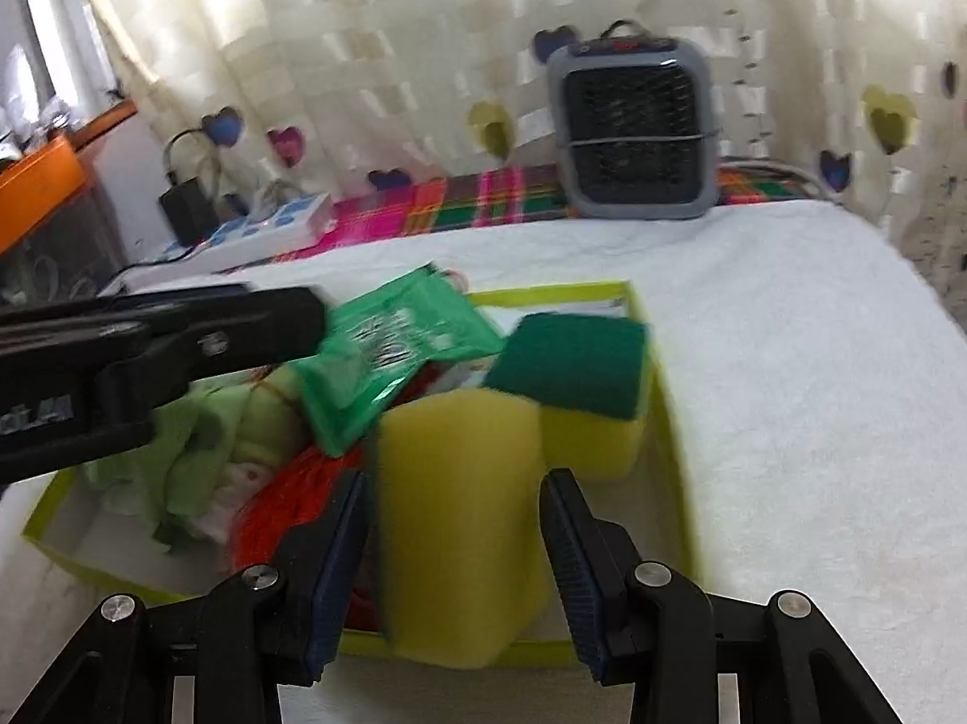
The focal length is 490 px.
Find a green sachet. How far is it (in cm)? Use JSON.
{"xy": [402, 340], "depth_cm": 18.2}
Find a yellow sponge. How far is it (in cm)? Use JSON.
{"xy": [463, 526], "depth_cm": 9.2}
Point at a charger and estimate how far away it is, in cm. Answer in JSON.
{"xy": [190, 213], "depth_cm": 44.2}
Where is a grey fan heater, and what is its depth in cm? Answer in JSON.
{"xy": [638, 126], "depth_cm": 28.4}
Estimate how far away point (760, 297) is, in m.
0.22
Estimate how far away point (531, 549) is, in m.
0.10
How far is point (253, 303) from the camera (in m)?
0.11
